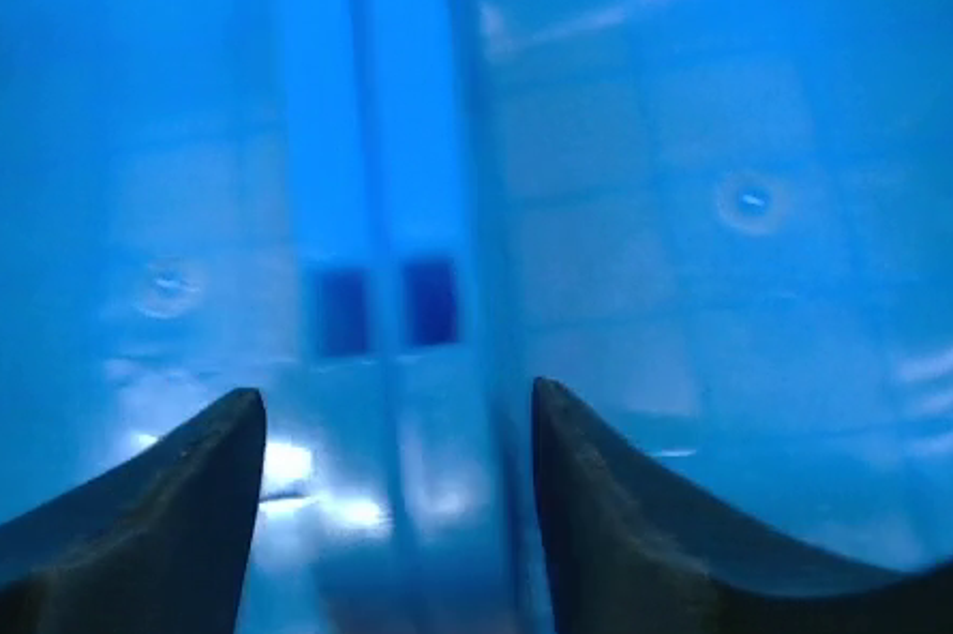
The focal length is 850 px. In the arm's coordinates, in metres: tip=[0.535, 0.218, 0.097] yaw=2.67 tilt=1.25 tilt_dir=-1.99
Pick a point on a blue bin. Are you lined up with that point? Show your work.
Blue bin: at (371, 97)
Going straight down, the gripper lands at: (396, 404)
Gap right in the image: about 0.006 m (measured parallel to the ground, though from here the point appears left of the landing spot)
Gap up in the image: about 0.029 m
Image right, in the arm's axes = (cos(yaw), sin(yaw)) = (cos(2.67), sin(2.67)) = (-0.891, 0.454)
Image up, in the arm's axes = (-sin(yaw), cos(yaw)) = (-0.454, -0.891)
Move = gap right * image right + gap up * image up = 0.006 * (-0.891, 0.454) + 0.029 * (-0.454, -0.891) = (-0.019, -0.023) m
New position = tip + move = (0.535, 0.218) + (-0.019, -0.023) = (0.516, 0.195) m
Distance to move = sqrt((-0.019)^2 + (-0.023)^2) = 0.030 m
Lined up (within 0.02 m)? 0.030 >= 0.02, so no
